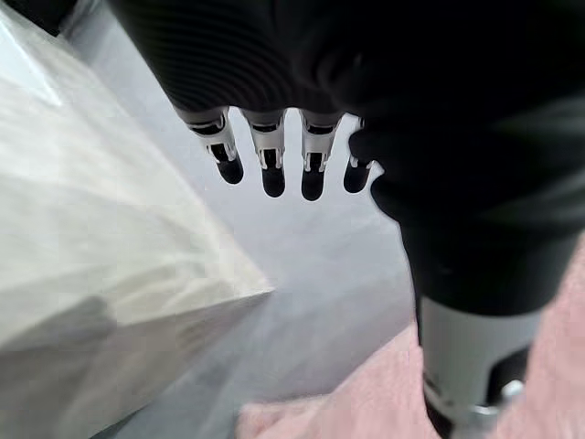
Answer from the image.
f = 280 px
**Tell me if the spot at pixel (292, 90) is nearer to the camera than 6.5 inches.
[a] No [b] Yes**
[b]

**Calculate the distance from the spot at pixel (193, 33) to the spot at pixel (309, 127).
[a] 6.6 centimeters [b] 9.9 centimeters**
[a]

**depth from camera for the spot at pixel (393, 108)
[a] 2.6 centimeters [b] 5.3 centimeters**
[b]

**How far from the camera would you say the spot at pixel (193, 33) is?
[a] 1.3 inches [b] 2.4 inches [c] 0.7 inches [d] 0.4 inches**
[b]

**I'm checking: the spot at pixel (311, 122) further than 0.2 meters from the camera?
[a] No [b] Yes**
[a]

